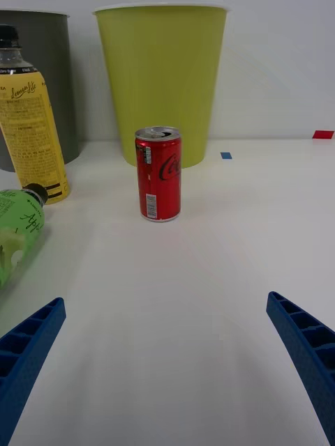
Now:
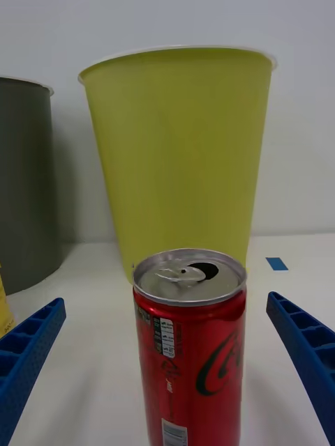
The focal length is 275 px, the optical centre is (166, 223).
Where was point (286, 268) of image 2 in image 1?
[231, 158]
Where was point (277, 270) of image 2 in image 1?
[224, 159]
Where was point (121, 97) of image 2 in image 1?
[125, 35]
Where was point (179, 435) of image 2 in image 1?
[152, 199]
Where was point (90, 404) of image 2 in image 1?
[113, 206]
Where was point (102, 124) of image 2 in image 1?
[112, 52]
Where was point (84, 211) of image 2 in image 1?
[93, 116]
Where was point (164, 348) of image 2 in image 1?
[147, 160]
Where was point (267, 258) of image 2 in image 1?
[221, 152]
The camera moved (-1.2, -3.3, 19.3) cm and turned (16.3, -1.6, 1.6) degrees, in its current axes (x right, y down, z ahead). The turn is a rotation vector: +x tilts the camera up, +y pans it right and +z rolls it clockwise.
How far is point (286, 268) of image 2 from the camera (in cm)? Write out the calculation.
Same point in image 1: (231, 158)
Lens distortion: small
Without the rotation = (231, 158) rotated by (-16.3, 1.6, -1.6) degrees = (237, 235)
Shift in x = 237 - 286 = -49 px
Pixels from centre = 237 - 166 = 71 px
Depth = (focal length · move right - pixels from centre · move ahead) / shift = (275 · (-1.2) - 71 · 19.3) / (-49) = (-330 - 1370.3) / (-49) = -1700.3 / (-49) = 34.7 cm
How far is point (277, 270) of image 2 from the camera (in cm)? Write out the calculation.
Same point in image 1: (224, 159)
Lens distortion: small
Without the rotation = (224, 159) rotated by (-16.3, 1.6, -1.6) degrees = (230, 237)
Shift in x = 230 - 277 = -47 px
Pixels from centre = 230 - 166 = 64 px
Depth = (focal length · move right - pixels from centre · move ahead) / shift = (275 · (-1.2) - 64 · 19.3) / (-47) = (-330 - 1235.2) / (-47) = -1565.2 / (-47) = 33.3 cm
